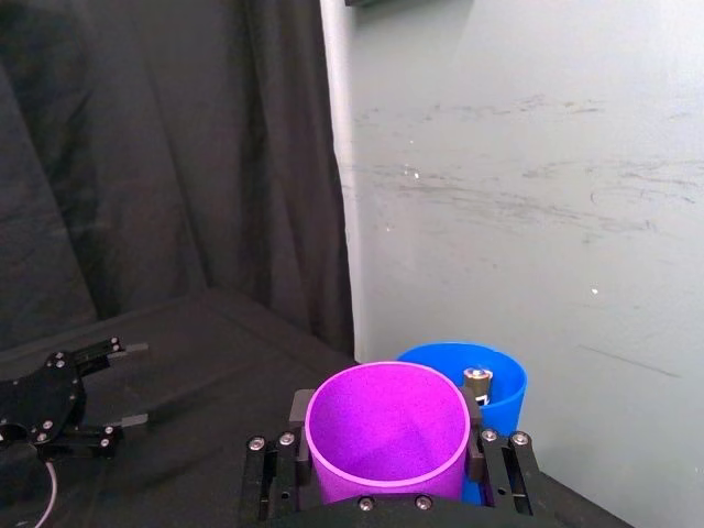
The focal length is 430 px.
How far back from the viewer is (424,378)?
157 mm

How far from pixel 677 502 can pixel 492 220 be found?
0.459 meters

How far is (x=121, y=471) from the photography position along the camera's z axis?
41.2 centimetres

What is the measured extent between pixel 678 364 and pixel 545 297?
0.179m

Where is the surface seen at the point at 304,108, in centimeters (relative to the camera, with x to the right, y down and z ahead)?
(-9.0, -30.1, 83.2)

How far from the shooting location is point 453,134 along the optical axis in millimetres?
691

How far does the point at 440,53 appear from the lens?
666mm

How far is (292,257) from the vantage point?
36.33 inches

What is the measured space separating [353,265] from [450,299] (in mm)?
265

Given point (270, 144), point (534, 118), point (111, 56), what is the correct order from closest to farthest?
point (534, 118) → point (111, 56) → point (270, 144)

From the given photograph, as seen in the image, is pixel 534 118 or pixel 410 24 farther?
pixel 410 24

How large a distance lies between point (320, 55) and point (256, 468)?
0.831 metres

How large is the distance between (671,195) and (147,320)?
77.0cm

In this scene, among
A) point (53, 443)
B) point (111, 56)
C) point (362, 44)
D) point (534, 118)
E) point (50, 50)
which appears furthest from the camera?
point (362, 44)

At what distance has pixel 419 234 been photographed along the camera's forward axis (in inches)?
32.08

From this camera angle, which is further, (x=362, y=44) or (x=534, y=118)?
(x=362, y=44)

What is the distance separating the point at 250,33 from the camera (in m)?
0.763

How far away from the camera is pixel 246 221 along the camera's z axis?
86.1 cm

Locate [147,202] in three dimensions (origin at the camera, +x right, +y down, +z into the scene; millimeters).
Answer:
(-357, -109, 757)

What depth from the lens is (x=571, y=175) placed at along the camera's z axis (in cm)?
56.6

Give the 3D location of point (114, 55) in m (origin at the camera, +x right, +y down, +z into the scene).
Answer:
(-0.369, -0.328, 0.672)

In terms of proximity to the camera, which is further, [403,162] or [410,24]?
[403,162]

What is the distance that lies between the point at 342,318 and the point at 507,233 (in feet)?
1.462
